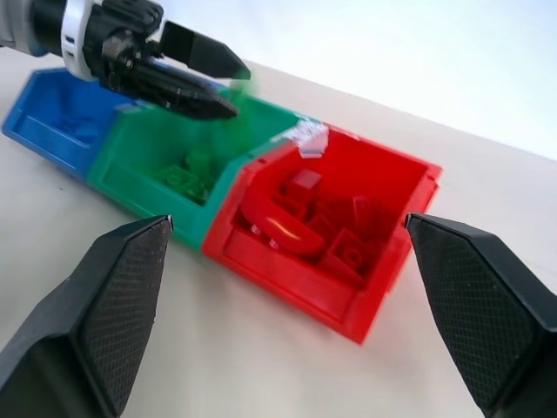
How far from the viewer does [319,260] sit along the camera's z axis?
0.227 m

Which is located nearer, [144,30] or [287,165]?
[144,30]

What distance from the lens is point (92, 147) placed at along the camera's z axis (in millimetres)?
282

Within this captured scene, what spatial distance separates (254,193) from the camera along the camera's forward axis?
23.8 centimetres

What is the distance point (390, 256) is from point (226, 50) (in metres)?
0.212

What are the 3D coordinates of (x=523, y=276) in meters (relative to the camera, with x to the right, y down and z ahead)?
(0.048, 0.013, 0.065)

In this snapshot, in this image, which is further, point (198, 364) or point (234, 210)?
point (234, 210)

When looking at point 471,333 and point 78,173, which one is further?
point 78,173

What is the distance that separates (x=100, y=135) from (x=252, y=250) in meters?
0.162

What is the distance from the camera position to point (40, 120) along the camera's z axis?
0.334 m

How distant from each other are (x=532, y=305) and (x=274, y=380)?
0.538ft

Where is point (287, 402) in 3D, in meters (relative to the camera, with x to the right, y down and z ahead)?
(0.008, 0.106, 0.185)

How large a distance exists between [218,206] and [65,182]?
177 mm

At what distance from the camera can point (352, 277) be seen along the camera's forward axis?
0.217 metres

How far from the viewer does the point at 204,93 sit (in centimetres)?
23.4

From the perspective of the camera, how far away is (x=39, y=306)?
5.9 cm

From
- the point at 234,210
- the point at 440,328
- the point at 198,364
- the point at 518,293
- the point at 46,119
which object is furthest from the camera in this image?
the point at 46,119

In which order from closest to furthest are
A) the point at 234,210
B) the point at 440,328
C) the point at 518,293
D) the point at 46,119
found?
the point at 518,293, the point at 440,328, the point at 234,210, the point at 46,119

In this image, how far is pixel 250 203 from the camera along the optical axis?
0.779ft

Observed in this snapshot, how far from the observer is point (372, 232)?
0.261 m

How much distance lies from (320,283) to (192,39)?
8.61 inches

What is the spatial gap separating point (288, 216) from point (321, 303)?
0.197 ft

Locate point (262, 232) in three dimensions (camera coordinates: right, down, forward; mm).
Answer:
(-7, 18, 240)
